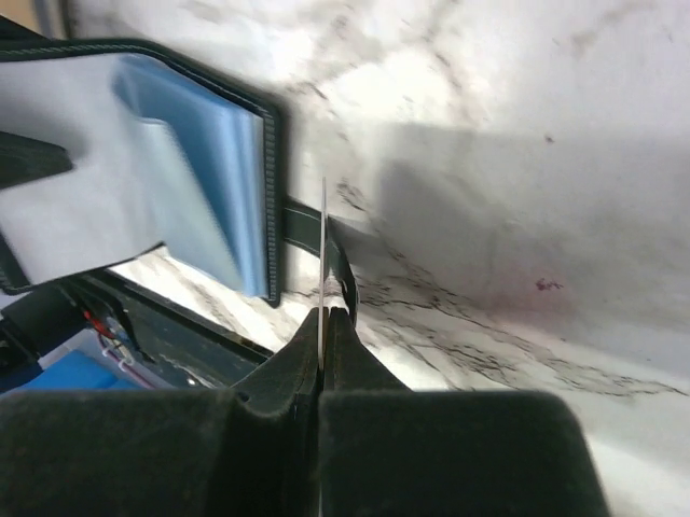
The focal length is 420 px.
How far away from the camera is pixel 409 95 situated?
11.5cm

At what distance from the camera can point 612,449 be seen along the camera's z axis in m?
0.15

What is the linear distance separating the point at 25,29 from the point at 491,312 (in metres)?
0.21

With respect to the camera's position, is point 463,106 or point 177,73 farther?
point 177,73

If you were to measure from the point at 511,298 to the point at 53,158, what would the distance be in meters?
0.18

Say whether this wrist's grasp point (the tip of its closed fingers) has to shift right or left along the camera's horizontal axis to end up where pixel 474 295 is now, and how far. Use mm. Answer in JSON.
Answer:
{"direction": "right", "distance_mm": 49}

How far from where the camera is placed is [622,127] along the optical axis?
91 mm

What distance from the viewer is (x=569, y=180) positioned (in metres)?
0.10

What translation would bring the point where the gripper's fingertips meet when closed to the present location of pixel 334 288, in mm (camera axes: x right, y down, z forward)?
(0, -8, 33)

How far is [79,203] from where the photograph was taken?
0.604 ft

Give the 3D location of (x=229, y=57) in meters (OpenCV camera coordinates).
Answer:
(-0.041, -0.070, 0.145)

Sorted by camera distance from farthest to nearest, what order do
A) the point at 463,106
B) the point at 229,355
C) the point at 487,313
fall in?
the point at 229,355 > the point at 487,313 > the point at 463,106

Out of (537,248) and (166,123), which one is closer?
(537,248)

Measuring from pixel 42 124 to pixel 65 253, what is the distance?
6.0cm

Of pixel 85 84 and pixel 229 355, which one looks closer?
pixel 85 84

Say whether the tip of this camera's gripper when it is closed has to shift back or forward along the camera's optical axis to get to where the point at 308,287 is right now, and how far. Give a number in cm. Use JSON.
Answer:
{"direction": "forward", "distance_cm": 4.7}

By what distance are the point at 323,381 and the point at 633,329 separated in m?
0.09

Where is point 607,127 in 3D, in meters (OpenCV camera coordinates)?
(0.057, -0.029, 0.093)

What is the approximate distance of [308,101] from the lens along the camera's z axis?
13.6 centimetres

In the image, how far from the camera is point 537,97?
0.319 feet

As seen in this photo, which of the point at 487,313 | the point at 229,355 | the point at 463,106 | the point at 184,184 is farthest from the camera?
the point at 229,355

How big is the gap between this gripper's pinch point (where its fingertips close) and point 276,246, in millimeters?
44

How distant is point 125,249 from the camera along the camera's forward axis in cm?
20.9

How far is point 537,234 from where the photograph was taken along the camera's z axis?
117 mm

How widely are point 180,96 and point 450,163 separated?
0.10 metres

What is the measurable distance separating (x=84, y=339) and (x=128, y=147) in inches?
20.26

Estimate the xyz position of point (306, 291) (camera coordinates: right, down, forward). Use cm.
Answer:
(-1.9, 1.4, 20.0)
